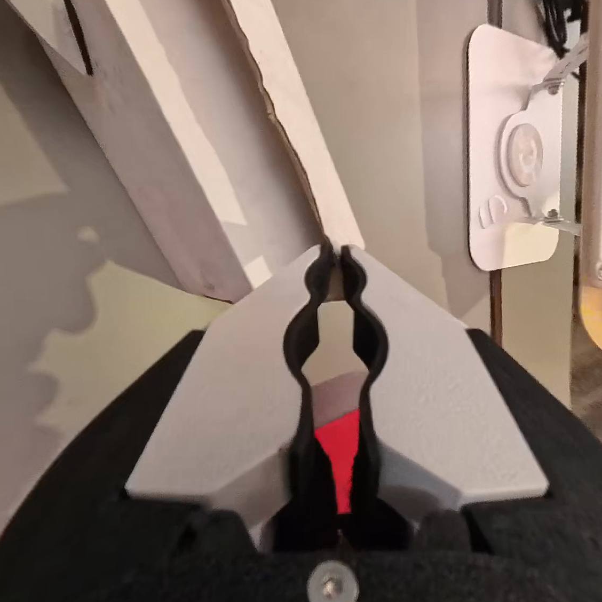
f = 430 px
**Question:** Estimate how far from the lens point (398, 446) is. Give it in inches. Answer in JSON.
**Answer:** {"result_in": 2.7}

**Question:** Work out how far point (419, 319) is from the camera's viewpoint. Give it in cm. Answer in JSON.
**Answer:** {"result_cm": 9.6}

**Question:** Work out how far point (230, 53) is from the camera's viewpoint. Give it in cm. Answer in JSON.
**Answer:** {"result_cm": 15.1}

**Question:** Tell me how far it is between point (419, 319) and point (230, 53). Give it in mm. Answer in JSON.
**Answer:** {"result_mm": 117}

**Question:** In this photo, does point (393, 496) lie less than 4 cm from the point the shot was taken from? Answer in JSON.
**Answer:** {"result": false}

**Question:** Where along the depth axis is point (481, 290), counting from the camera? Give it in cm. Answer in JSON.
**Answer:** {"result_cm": 41.6}

